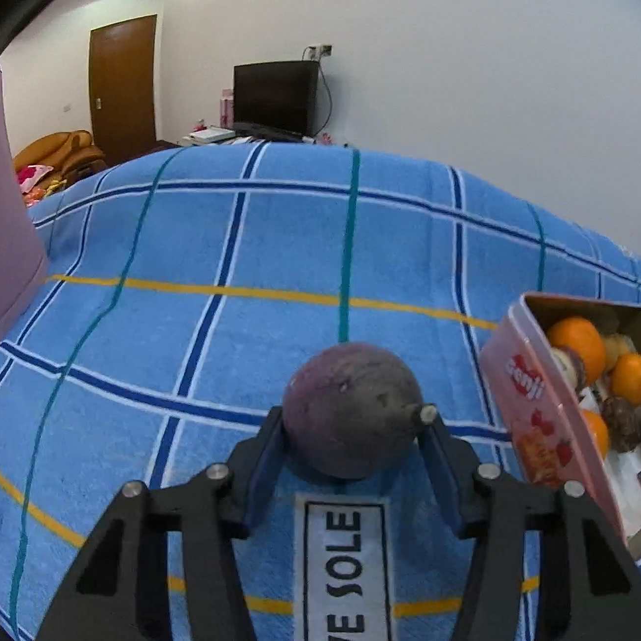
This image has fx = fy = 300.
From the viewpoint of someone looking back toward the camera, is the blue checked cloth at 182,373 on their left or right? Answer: right
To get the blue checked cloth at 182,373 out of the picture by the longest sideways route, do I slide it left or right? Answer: right
